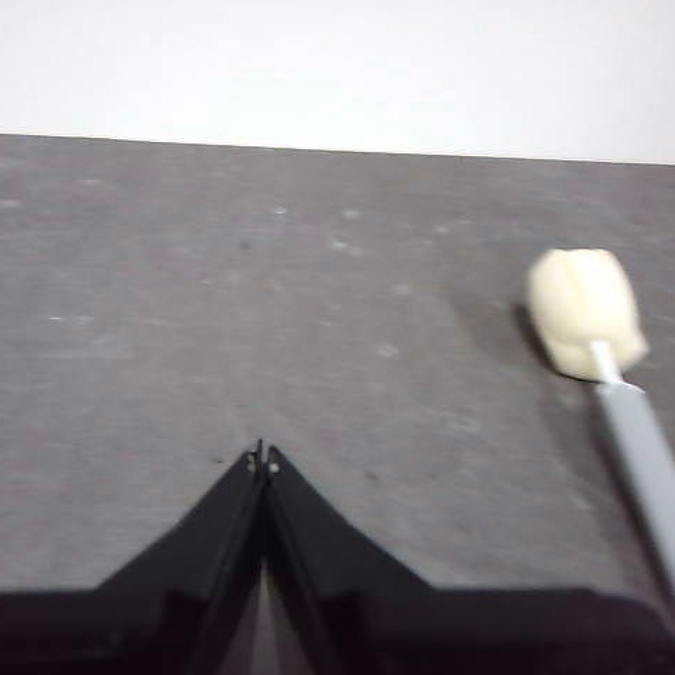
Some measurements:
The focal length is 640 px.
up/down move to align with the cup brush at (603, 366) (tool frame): 6 centimeters down
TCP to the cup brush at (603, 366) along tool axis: 21 centimeters
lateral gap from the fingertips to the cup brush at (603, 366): 18 centimeters right
